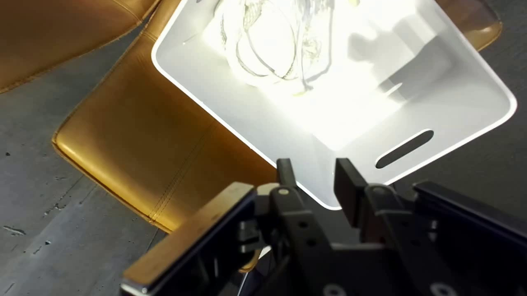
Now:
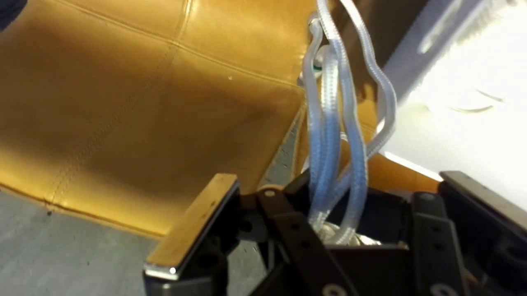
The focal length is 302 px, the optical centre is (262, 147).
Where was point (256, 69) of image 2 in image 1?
out of view
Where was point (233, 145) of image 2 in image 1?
[47, 28]
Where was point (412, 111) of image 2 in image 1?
[220, 60]
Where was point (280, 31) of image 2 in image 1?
out of view
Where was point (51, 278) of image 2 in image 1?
out of view
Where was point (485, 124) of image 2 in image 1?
[269, 87]
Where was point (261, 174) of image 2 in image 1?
[61, 56]
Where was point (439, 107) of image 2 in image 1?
[239, 63]
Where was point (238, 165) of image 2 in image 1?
[42, 42]
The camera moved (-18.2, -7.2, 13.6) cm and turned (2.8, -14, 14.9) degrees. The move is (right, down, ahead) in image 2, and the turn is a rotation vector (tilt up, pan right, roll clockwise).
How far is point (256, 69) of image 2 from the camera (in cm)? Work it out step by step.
Same point in image 1: out of view, so can't triangulate
Estimated depth ≈ 43.3 cm
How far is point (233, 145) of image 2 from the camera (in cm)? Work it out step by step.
Same point in image 1: (47, 28)
Lens distortion: small
With the camera's turn undone = (47, 28) rotated by (-2.8, 14, -14.9) degrees = (127, 101)
Parallax in x = 127 - 233 = -106 px
Pixels from centre = 127 - 262 = -135 px
Depth = (focal length * move right - pixels from centre * move ahead) / parallax = (302 * (-18.2) - (-135) * 13.6) / (-106) = (-5496.4 - (-1836)) / (-106) = -3660.4 / (-106) = 34.5 cm
